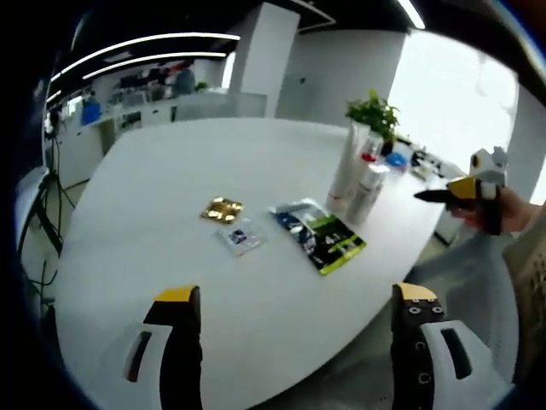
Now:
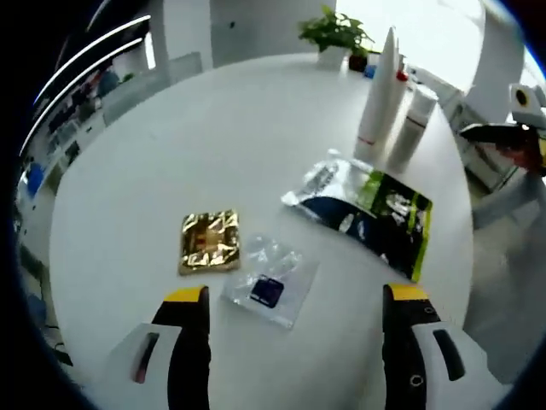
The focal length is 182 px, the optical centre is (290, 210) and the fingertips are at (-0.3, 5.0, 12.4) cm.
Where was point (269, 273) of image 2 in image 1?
[243, 231]
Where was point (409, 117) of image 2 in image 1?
[361, 183]
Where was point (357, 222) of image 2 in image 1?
[302, 232]
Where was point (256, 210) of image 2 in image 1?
[254, 208]
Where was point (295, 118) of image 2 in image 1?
[303, 174]
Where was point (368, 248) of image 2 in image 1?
[301, 245]
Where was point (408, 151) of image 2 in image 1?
[358, 208]
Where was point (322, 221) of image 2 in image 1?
[283, 225]
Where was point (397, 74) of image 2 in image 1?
[363, 155]
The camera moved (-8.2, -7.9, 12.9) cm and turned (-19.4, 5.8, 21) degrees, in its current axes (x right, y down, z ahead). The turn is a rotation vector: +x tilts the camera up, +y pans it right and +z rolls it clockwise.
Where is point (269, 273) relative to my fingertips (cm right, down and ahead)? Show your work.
Match in image 1: (243, 231)
Lens distortion: small
Without the rotation = (243, 231) rotated by (19.4, -5.8, -21) degrees = (223, 189)
Disparity in y = 189 - 273 = -84 px
Pixels from centre = 189 - 210 = -21 px
Depth = (focal length * move down - pixels from centre * move ahead) / disparity = (182 * (-7.9) - (-21) * 12.9) / (-84) = (-1437.8 - (-270.9)) / (-84) = -1166.9 / (-84) = 13.9 cm
Right of the camera: about -1.7 cm
Down from the camera: about 5.1 cm
From the fingertips = (right, down, depth) - fingertips = (-1.7, 5.1, 13.9) - (-0.3, 5.0, 12.4) = (-1.4, 0.1, 1.5) cm
Between the fingers? maybe
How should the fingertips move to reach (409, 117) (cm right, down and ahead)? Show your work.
Match in image 1: (361, 183)
Lens distortion: too large to triangulate
Estimated depth: about 15.5 cm
Right of the camera: about 13.8 cm
Down from the camera: about -10.7 cm
From the fingertips = (right, down, depth) - fingertips = (13.8, -10.7, 15.5) - (-0.3, 5.0, 12.4) = (14.1, -15.7, 3.1) cm
Between the fingers? no
